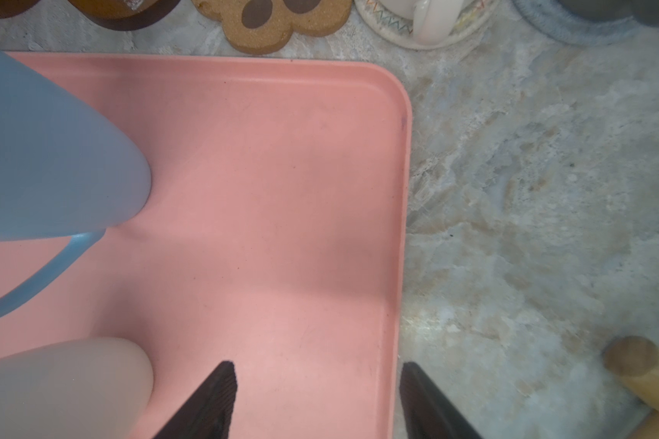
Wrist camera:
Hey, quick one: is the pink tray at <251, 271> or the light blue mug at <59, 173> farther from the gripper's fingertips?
the light blue mug

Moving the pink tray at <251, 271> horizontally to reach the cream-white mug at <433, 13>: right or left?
right

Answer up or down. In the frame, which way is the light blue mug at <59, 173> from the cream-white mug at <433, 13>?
down

